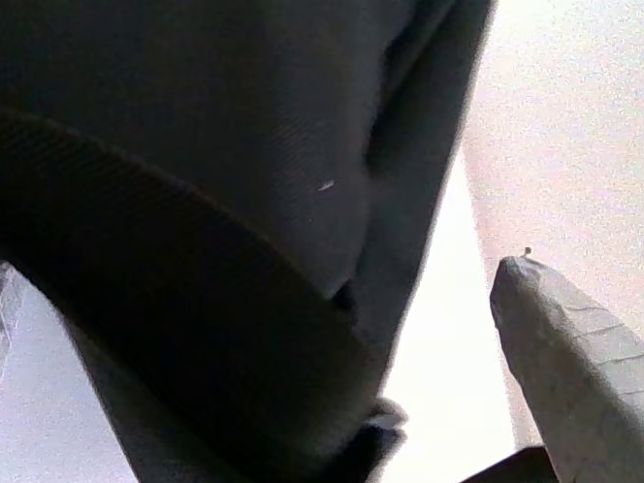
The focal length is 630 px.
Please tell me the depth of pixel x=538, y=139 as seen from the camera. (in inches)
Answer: 21.3
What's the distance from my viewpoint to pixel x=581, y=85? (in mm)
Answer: 533
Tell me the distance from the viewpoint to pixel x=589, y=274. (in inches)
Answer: 19.8
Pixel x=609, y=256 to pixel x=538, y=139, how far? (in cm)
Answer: 10.8
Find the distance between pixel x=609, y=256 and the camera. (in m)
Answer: 0.497
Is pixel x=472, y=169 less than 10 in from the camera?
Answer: Nope.
